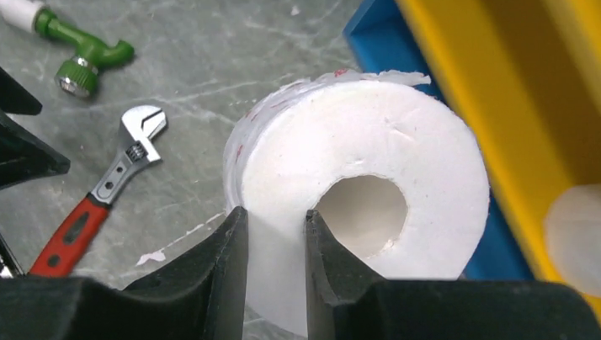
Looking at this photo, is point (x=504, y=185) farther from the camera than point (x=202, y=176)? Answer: No.
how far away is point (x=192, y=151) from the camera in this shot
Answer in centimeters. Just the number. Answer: 44.1
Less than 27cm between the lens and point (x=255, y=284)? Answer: Yes.
